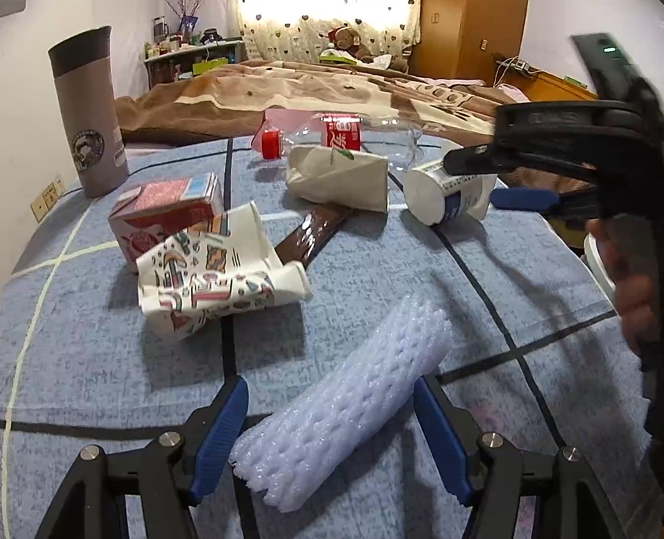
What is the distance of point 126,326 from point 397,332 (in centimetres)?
15.0

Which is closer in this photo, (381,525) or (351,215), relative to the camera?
(381,525)

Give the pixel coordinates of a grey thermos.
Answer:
(87,115)

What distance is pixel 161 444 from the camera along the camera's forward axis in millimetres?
63

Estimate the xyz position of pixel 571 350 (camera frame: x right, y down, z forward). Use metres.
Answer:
(0.165, 0.050, 0.150)

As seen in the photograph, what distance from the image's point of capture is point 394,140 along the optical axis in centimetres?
28.9

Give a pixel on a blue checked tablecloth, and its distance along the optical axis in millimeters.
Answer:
[92, 380], 114 millimeters

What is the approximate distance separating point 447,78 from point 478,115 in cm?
114.0

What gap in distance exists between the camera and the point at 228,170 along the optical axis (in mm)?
285

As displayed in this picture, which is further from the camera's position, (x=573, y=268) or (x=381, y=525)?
(x=573, y=268)

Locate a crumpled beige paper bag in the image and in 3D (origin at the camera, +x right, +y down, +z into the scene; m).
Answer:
(339, 177), at (0.005, -0.068, 0.213)

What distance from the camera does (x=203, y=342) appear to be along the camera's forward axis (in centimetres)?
14.1

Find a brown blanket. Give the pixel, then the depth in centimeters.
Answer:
(310,86), 81.9 centimeters

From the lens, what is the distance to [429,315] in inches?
5.19

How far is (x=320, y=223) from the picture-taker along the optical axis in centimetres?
20.9

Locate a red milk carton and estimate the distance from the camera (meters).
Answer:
(165, 211), 0.149 meters

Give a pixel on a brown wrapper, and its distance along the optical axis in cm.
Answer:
[315,235], 20.1 cm

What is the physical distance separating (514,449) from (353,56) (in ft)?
8.409

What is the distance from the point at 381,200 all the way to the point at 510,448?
18.2 centimetres

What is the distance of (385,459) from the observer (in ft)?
0.348

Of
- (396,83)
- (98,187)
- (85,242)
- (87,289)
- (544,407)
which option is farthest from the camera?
(396,83)

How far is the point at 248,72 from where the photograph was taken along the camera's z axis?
43.60 inches

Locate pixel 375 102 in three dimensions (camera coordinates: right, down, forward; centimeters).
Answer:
(12.8, -50.0, 77.7)
